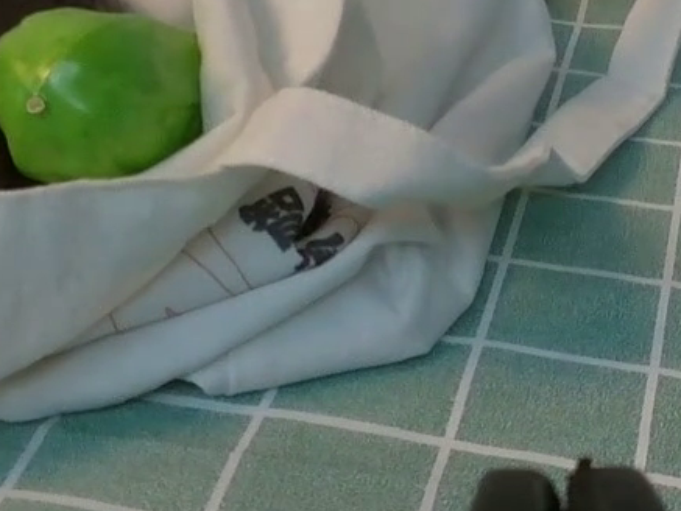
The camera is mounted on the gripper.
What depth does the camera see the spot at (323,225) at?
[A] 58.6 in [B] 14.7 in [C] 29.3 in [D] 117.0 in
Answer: [B] 14.7 in
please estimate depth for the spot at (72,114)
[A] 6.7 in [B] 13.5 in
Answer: [B] 13.5 in
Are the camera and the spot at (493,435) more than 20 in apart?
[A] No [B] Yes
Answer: [A] No
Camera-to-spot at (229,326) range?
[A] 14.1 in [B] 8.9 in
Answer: [A] 14.1 in
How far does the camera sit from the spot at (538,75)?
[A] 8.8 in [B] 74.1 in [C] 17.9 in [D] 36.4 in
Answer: [C] 17.9 in
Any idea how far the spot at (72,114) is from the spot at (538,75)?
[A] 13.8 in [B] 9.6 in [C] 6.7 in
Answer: [C] 6.7 in
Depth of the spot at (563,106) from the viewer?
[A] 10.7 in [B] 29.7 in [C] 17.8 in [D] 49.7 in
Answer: [C] 17.8 in
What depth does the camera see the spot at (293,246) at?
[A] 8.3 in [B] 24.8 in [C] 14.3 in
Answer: [C] 14.3 in
